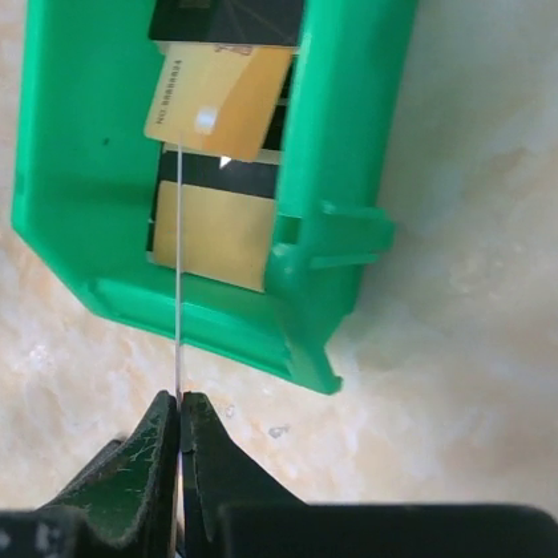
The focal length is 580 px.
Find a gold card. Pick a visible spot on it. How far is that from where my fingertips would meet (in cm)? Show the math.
Where the fingertips would meet: pixel (184, 402), depth ≈ 14.9 cm
Gold card: pixel (221, 80), depth ≈ 20.7 cm
Ahead = object depth − fingertip depth = 20.7 − 14.9 = 5.8 cm
Right of the fingertips ≈ 1.2 cm
Down from the fingertips ≈ -10.8 cm
Straight-line distance = √(ahead² + right² + down²) = √(5.8² + 1.2² + (-10.8)²) = 12.3 cm
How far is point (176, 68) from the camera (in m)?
0.22
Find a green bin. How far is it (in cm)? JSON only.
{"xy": [88, 156], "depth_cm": 22.3}
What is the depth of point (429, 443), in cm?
21.1
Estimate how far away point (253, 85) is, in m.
0.20
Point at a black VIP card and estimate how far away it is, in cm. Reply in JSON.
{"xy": [173, 25], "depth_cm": 21.9}
